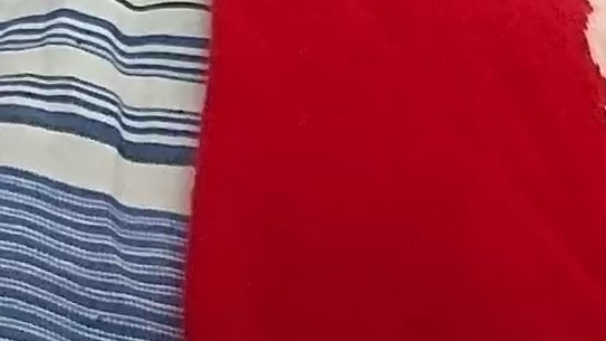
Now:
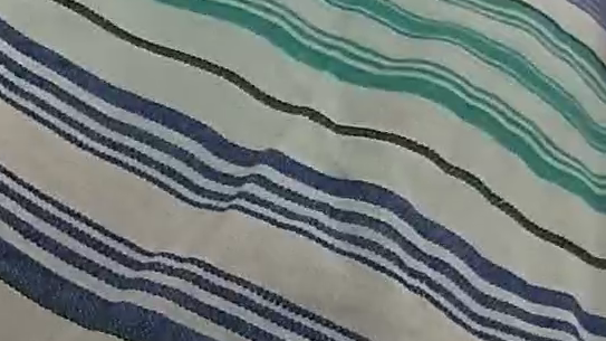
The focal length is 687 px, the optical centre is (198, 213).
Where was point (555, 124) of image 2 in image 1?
out of view
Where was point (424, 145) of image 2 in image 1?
out of view
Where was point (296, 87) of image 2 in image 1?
out of view
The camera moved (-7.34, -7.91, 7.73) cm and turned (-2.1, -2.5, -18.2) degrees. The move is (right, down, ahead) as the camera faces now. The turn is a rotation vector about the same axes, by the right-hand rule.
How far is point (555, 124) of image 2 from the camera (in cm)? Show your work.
Same point in image 1: out of view, so can't triangulate
Depth by eye ~ 13.9 cm
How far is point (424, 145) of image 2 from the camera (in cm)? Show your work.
Same point in image 1: out of view, so can't triangulate
Depth by eye ~ 13.3 cm
